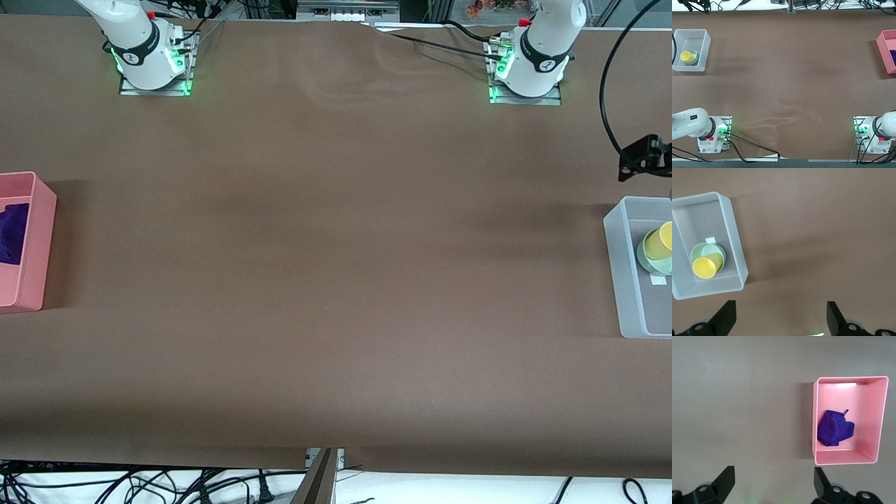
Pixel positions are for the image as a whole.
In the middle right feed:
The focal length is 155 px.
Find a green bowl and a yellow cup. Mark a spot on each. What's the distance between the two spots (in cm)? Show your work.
Green bowl: at (700, 252), depth ≈ 58.1 cm
Yellow cup: at (703, 267), depth ≈ 49.1 cm
Offset across the image ≈ 7.9 cm
Depth offset = 58.1 - 49.1 = 9.0 cm
Total distance = √(offset across the image² + depth offset²) = √(7.9² + 9.0²) = 12.0 cm
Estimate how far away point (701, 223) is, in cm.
56.5
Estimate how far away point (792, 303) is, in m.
0.65
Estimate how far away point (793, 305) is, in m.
0.65
